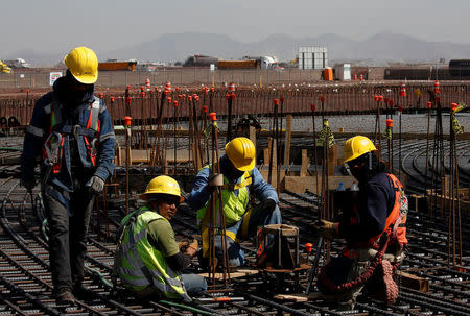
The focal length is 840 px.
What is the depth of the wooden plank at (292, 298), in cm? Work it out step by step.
Edges: (273, 296), (308, 300)
Physical size ~ 27.5 cm
Size in the image = sqrt((308 - 273)**2 + (300 - 296)**2) = 35 px
Depth = focal length * physical size / size in the image = 840 * 27.5 / 35 = 660.0 cm
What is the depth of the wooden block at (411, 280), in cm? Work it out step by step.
Edges: (397, 276), (429, 287)
Physical size ~ 28.9 cm
Size in the image = sqrt((429 - 397)**2 + (287 - 276)**2) = 34 px
Depth = focal length * physical size / size in the image = 840 * 28.9 / 34 = 714.0 cm
